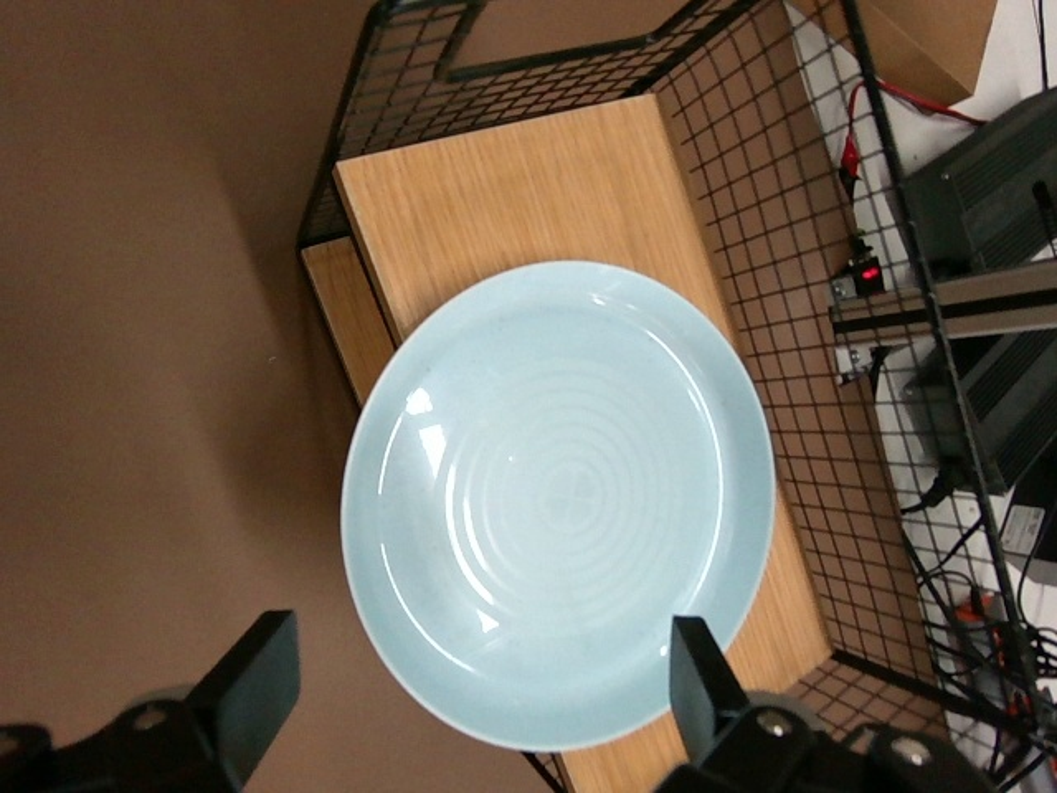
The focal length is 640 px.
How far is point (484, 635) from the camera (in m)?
0.238
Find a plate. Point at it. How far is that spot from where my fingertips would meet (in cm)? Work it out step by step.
Where the fingertips would meet: pixel (490, 631), depth ~ 16.4 cm
Plate: pixel (559, 488), depth ~ 25.2 cm
Ahead = object depth - fingertip depth = 25.2 - 16.4 = 8.8 cm
Right of the fingertips ~ 2.1 cm
Down from the fingertips ~ -2.5 cm
Total distance = sqrt(ahead**2 + right**2 + down**2) = sqrt(8.8**2 + 2.1**2 + (-2.5)**2) = 9.4 cm
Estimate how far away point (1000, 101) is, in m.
0.660
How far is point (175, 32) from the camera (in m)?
0.356
